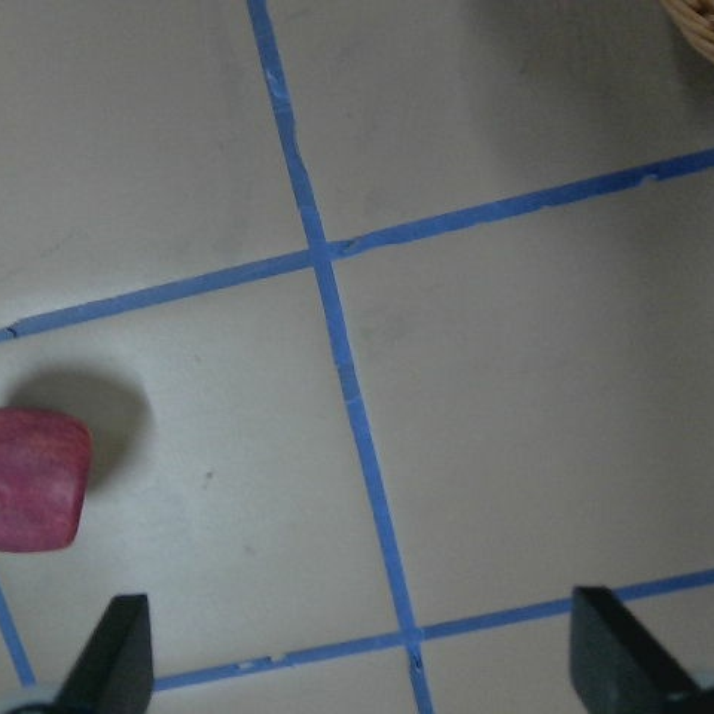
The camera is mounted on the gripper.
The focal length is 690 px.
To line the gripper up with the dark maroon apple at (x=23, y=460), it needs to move 16.3 centimeters left.
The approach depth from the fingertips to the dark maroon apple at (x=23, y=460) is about 20.7 centimeters.
